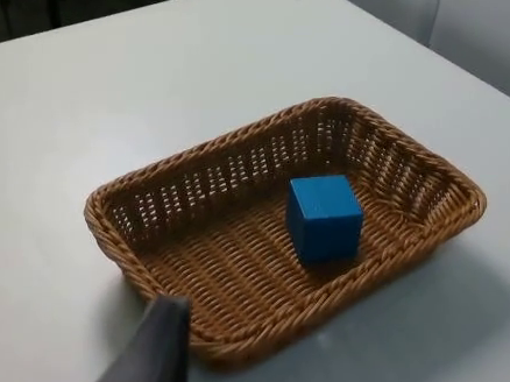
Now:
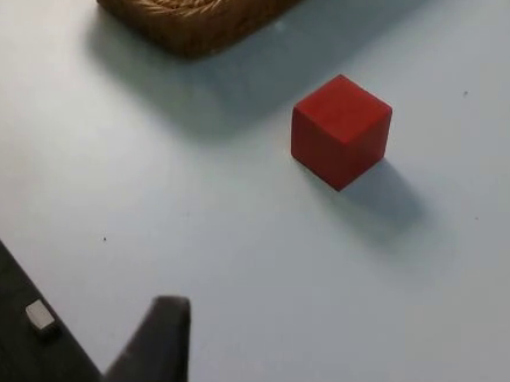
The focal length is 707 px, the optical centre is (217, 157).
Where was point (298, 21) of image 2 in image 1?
[345, 336]
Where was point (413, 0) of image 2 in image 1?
[477, 327]
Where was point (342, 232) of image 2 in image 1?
out of view
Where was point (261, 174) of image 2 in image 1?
out of view
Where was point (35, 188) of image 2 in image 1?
out of view
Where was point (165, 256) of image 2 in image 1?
out of view
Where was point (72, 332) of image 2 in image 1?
out of view
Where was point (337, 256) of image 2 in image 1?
out of view
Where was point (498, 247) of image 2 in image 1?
out of view
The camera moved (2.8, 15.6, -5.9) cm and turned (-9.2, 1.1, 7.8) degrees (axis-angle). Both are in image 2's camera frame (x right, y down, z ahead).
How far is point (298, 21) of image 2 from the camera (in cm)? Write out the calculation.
Match in image 1: (345, 336)
Lens distortion: small
Corrected for the turn = (345, 336) rotated by (9.2, -1.1, -7.8) degrees = (343, 202)
Parallax in y = 202 - 21 = 181 px
Pixels from centre = 202 - 157 = 45 px
Depth = (focal length · move down - pixels from centre · move ahead) / parallax = (707 · 15.6 - 45 · (-5.9)) / 181 = (11029.2 - (-265.5)) / 181 = 11294.7 / 181 = 62.4 cm
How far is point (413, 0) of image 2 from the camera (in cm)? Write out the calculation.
Match in image 1: (477, 327)
Lens distortion: small
Corrected for the turn = (477, 327) rotated by (9.2, -1.1, -7.8) degrees = (469, 175)
Parallax in y = 175 - 0 = 175 px
Pixels from centre = 175 - 157 = 18 px
Depth = (focal length · move down - pixels from centre · move ahead) / parallax = (707 · 15.6 - 18 · (-5.9)) / 175 = (11029.2 - (-106.2)) / 175 = 11135.4 / 175 = 63.6 cm
